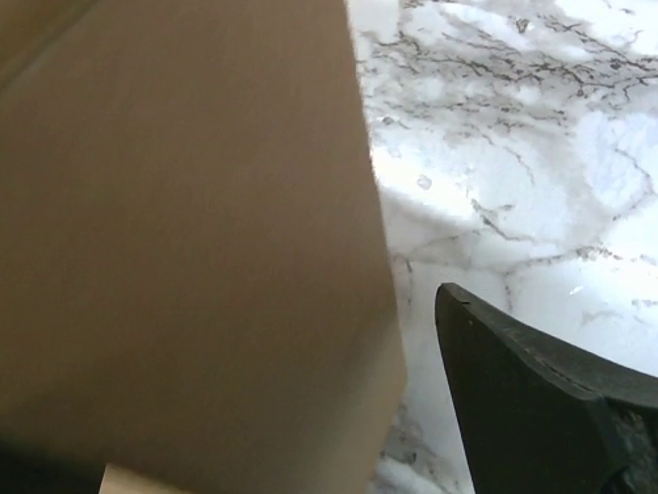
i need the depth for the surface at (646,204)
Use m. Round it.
0.20 metres.
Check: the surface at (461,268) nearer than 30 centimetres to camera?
Yes.
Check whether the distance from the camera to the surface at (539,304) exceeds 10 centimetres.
Yes.
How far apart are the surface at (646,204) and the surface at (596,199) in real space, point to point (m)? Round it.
0.02 metres.
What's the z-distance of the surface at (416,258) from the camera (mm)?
231 millimetres.
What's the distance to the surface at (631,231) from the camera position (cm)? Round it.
21 centimetres.
